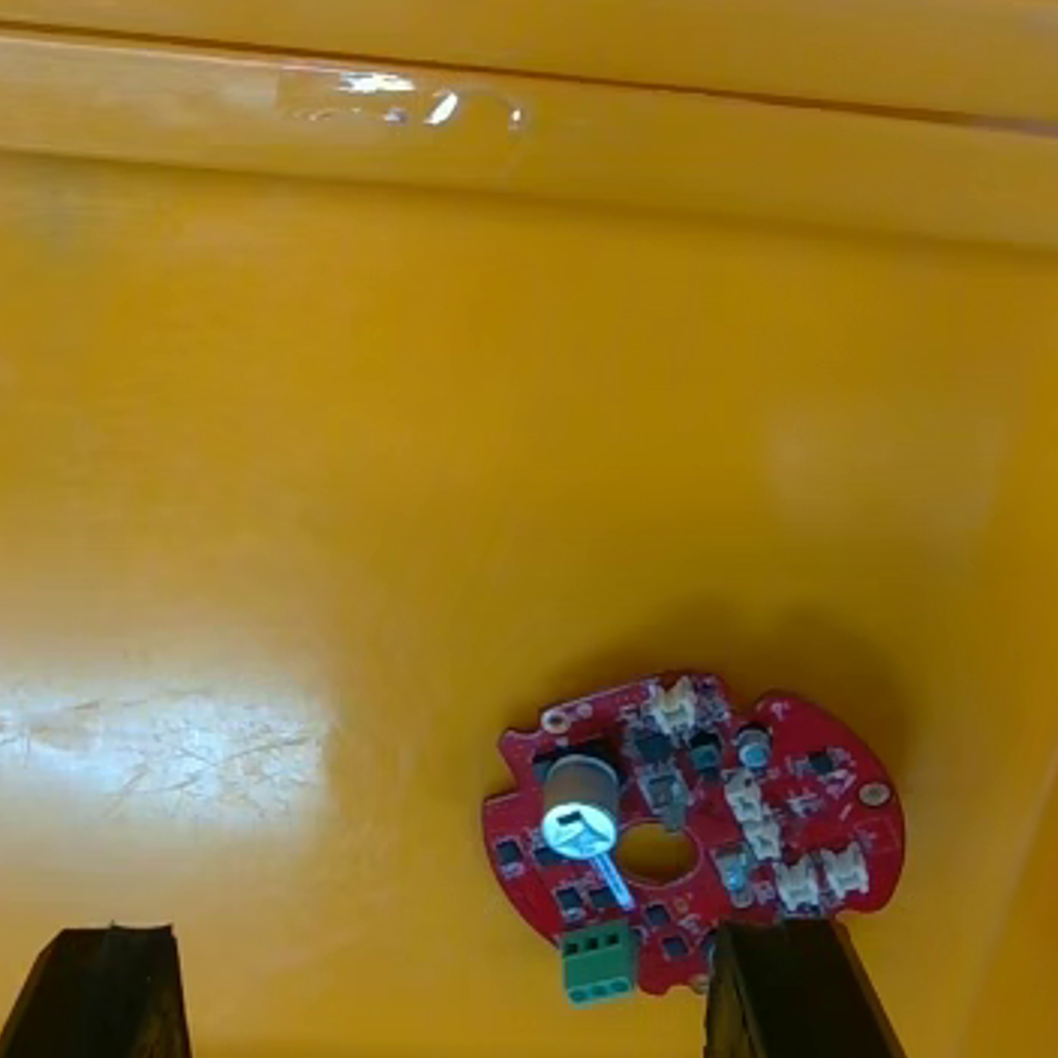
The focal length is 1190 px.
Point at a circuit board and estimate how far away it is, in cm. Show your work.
Pixel: (770, 810)
Edge pixels: (512, 898), (860, 742)
Apparent size = sqrt((860 - 512)**2 + (898 - 742)**2) = 381 px
True size ~ 8.8 cm
Depth = focal length * true size / apparent size = 1190 * 8.8 / 381 = 27.5 cm
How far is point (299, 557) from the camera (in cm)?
24.4
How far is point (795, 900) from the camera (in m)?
0.261
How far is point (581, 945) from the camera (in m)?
0.272
